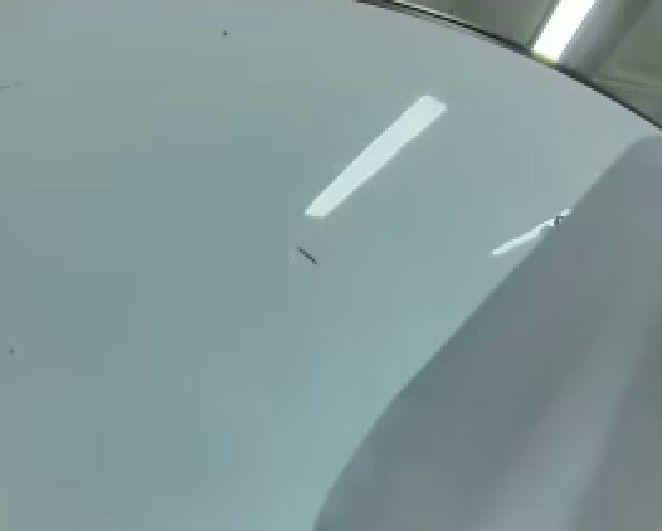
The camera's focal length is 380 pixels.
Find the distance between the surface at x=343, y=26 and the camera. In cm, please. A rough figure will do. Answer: The surface at x=343, y=26 sits about 30 cm away.
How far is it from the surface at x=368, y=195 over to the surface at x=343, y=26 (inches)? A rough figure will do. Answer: They're about 7 in apart.
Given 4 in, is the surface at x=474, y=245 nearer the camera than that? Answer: no
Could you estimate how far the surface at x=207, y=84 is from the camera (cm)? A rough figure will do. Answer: Close to 22 cm.
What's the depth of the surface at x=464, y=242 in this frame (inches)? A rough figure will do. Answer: Around 9 in.
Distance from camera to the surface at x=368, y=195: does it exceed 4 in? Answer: yes
